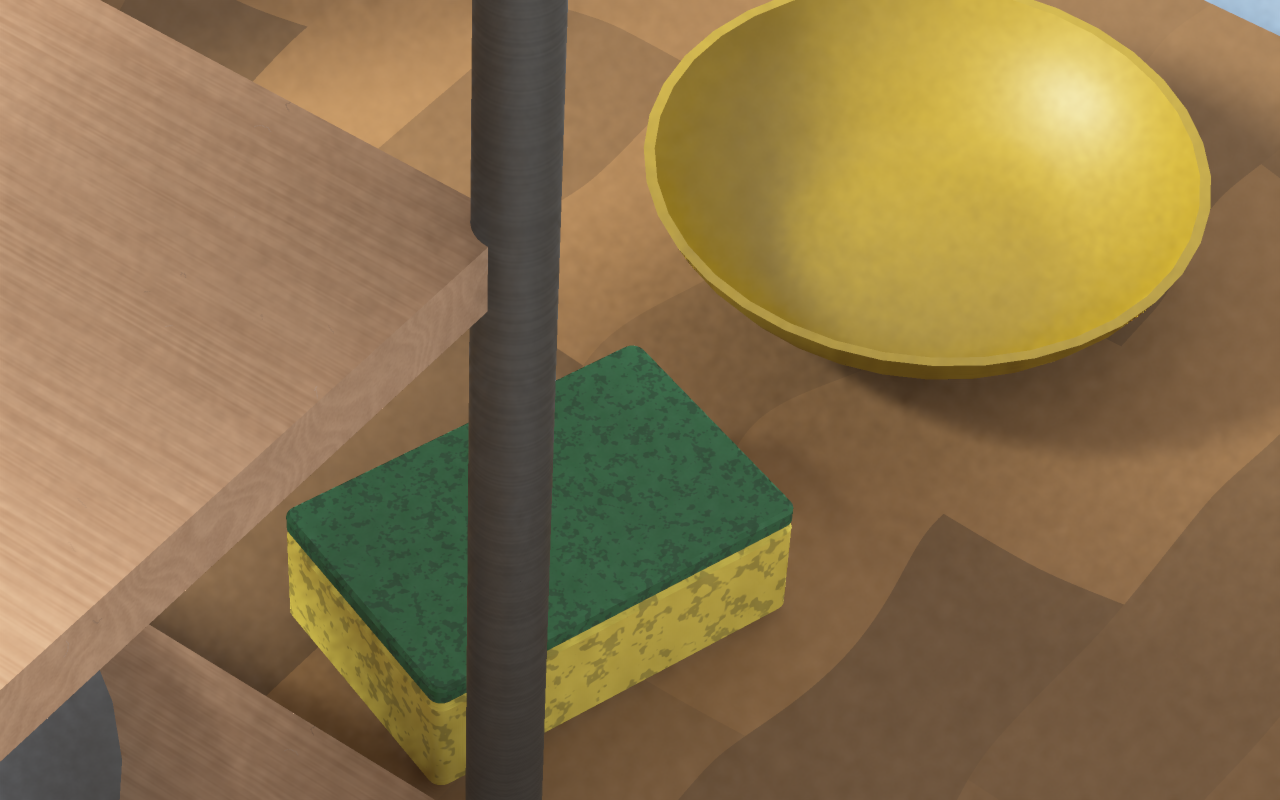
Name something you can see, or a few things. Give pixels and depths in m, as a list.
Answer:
- sponge [621,558]: 0.917 m

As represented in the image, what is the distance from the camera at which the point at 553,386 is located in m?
0.766

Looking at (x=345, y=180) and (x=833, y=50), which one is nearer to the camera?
(x=345, y=180)

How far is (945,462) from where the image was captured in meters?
0.996

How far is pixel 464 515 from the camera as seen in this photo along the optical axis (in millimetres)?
925

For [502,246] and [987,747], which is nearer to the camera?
[502,246]

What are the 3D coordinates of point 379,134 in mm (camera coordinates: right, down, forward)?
(-75, -76, 1076)

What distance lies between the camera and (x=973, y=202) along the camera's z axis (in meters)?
1.060

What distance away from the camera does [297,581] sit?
0.935m

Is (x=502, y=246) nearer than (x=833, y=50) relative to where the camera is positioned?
Yes

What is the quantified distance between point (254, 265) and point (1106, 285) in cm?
36.4

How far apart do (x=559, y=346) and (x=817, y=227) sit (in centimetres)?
8.5

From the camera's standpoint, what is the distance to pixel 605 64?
1101mm

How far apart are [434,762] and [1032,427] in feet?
0.659

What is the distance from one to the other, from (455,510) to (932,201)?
0.667 ft

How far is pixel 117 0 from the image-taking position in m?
1.112

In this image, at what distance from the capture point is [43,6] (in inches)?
30.50

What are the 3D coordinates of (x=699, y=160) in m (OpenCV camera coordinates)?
(0.017, -0.067, 1.045)
